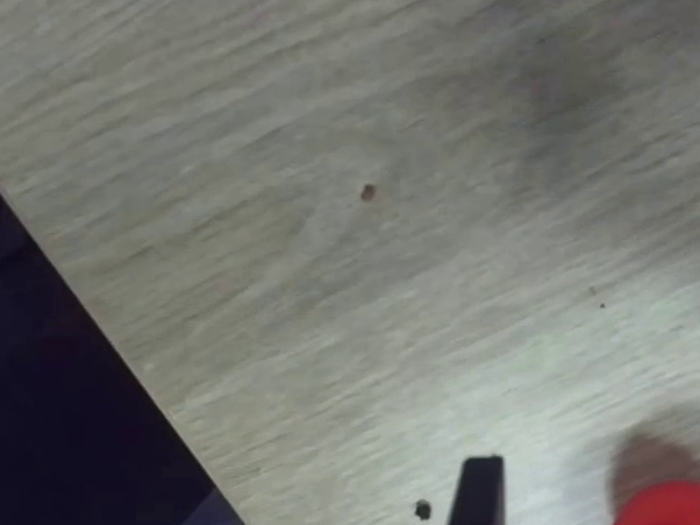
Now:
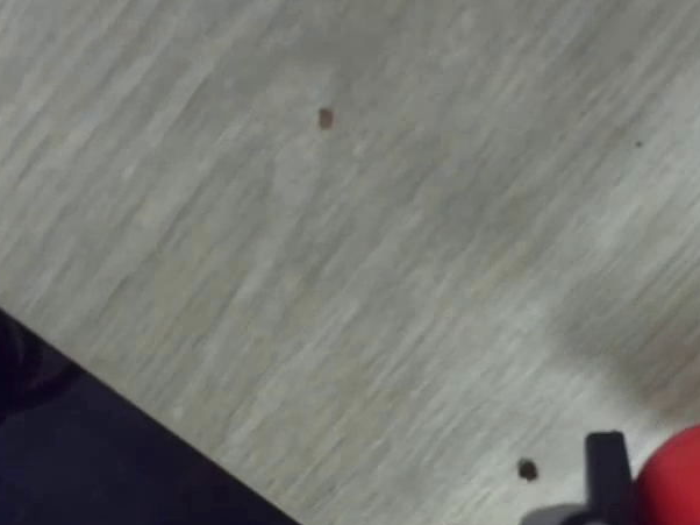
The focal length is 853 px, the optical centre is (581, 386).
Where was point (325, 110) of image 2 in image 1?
[370, 186]
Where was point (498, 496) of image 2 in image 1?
[391, 522]
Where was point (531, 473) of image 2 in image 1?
[426, 513]
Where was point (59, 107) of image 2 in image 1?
[149, 97]
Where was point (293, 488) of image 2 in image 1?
[224, 458]
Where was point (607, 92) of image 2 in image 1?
[593, 260]
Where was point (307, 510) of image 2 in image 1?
[229, 479]
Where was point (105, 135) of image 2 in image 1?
[179, 133]
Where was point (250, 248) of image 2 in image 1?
[265, 264]
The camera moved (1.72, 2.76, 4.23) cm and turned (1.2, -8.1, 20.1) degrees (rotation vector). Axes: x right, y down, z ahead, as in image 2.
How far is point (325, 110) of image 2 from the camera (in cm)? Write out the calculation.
In image 1: (370, 186)
Lens distortion: small
Corrected for the turn = (370, 186) rotated by (-1.2, 8.1, -20.1) degrees = (442, 271)
Shift in y = 271 - 110 = 161 px
Pixels from centre = 271 - 386 = -115 px
Depth = (focal length * move down - pixels from centre * move ahead) / shift = (853 * 2.76 - (-115) * 4.23) / 161 = (2354.28 - (-486.45)) / 161 = 2840.73 / 161 = 17.6 cm
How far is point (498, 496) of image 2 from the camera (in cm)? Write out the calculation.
In image 1: (391, 522)
Lens distortion: small
Corrected for the turn = (391, 522) rotated by (-1.2, 8.1, -20.1) degrees = (572, 573)
Shift in y = 573 - 496 = 77 px
Pixels from centre = 573 - 386 = 187 px
Depth = (focal length * move down - pixels from centre * move ahead) / shift = (853 * 2.76 - 187 * 4.23) / 77 = (2354.28 - 791.01) / 77 = 1563.27 / 77 = 20.3 cm
